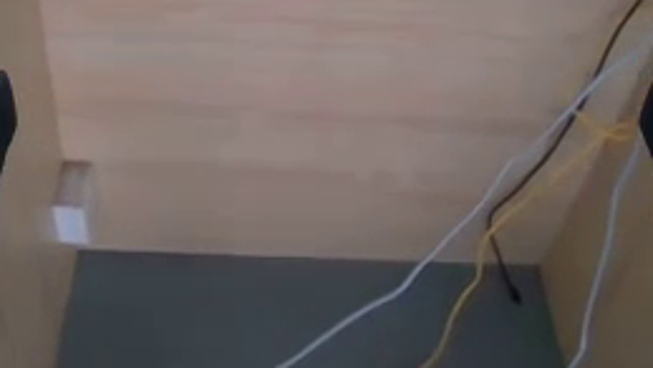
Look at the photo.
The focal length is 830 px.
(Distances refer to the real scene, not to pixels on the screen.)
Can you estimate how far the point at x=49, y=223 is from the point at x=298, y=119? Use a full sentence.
The direct distance between the point at x=298, y=119 and the point at x=49, y=223 works out to 35.0 cm.

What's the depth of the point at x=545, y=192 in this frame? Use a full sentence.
The point at x=545, y=192 sits 123.2 cm from the camera.

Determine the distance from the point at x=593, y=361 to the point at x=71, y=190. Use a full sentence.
The distance separating the point at x=593, y=361 and the point at x=71, y=190 is roughly 75.6 cm.

